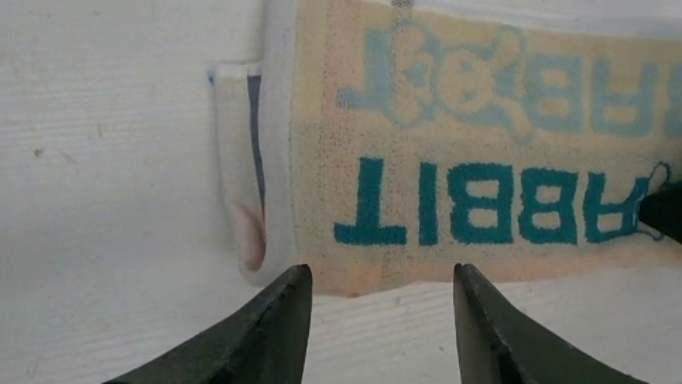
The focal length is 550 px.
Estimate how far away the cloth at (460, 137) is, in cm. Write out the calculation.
Actual span ≈ 14.3 cm
Endpoints: (443, 280), (477, 6)
Span in the image = √((477 − 443)² + (280 − 6)²) = 276 px
Depth = focal length × actual span ÷ span in the image = 550 × 14.3 ÷ 276 = 28.5 cm
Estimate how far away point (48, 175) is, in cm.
23.3
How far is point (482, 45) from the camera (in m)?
0.287
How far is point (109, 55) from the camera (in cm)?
23.8
